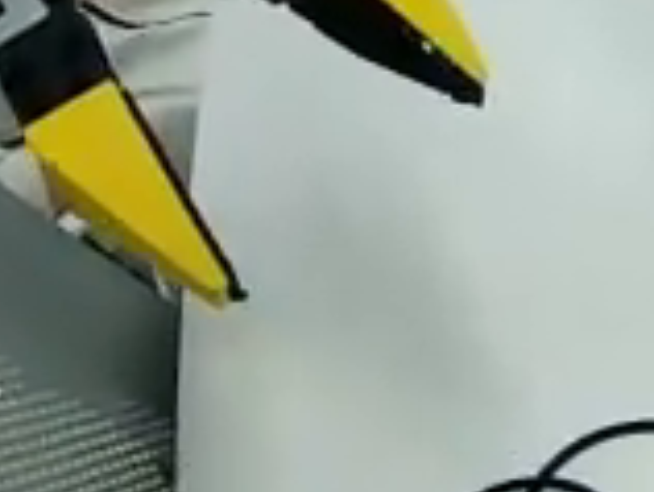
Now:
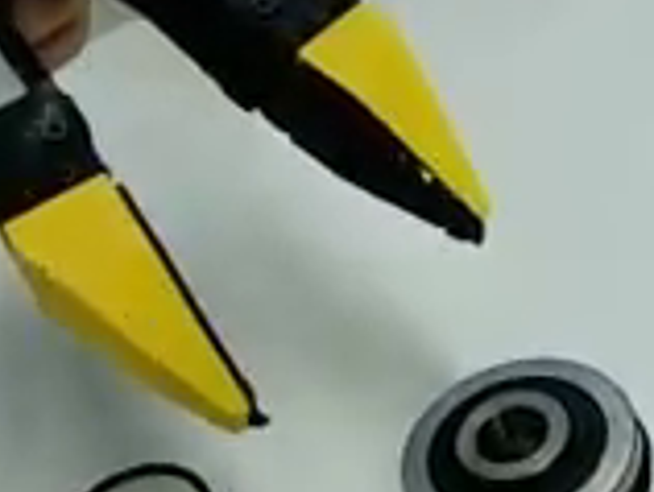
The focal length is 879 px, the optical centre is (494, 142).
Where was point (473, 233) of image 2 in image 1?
moved
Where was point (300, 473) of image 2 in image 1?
out of view
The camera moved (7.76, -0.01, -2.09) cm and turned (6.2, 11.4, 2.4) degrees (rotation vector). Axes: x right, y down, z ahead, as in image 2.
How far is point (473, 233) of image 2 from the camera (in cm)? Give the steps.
Same point in image 1: it moved, so can't triangulate
Depth by eye: about 16.6 cm
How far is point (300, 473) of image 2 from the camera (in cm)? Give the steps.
Same point in image 1: out of view, so can't triangulate
Depth by eye: about 17.2 cm
